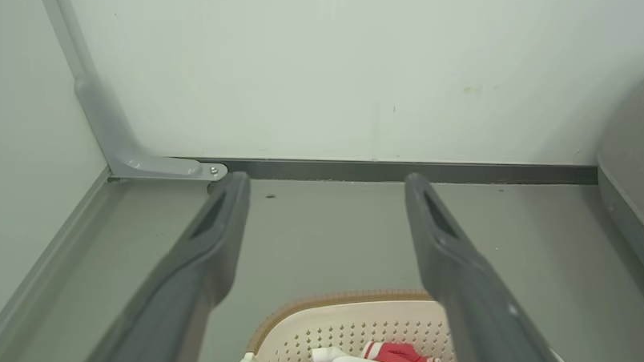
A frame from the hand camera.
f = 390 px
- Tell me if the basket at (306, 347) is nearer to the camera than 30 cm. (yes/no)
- No.
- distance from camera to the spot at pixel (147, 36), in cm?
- 58 cm.
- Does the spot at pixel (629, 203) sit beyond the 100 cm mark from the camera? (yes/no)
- No.
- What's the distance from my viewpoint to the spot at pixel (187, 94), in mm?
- 648 mm.
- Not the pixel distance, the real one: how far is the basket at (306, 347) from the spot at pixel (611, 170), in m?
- 0.55 m.
